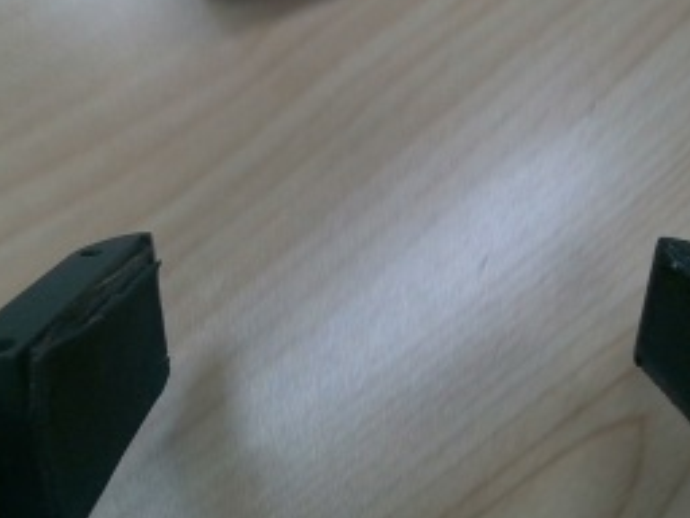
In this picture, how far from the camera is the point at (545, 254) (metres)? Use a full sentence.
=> The distance from the camera to the point at (545, 254) is 0.124 m.
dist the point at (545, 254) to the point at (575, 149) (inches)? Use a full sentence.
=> distance from the point at (545, 254) to the point at (575, 149) is roughly 1.2 in
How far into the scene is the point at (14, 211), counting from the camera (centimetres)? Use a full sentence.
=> The depth of the point at (14, 211) is 13.5 cm.
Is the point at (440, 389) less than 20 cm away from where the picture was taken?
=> yes
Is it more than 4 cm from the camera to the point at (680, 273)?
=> yes
